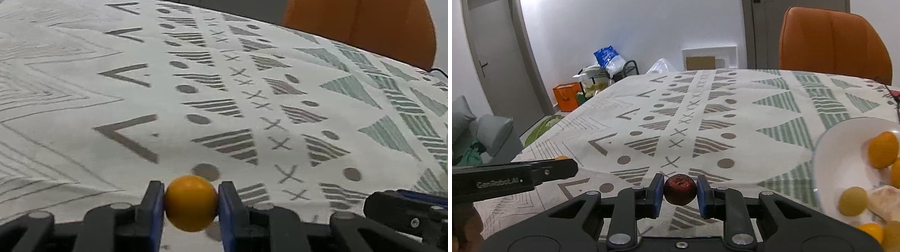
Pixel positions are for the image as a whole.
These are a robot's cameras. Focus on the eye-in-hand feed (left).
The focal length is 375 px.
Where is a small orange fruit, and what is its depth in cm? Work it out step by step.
Location: (191, 202)
Endpoints: (191, 174), (191, 232)
Span in the image = 232 - 174 = 58 px
True span ≈ 2.2 cm
Distance from the camera = focal length · true span / span in the image = 375 · 2.2 / 58 = 14.2 cm
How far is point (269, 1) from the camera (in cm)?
175.5
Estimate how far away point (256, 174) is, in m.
0.255
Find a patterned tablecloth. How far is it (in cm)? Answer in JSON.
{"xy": [77, 88], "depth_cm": 28.2}
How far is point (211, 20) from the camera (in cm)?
48.5
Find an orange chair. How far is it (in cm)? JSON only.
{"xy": [360, 0], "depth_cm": 82.0}
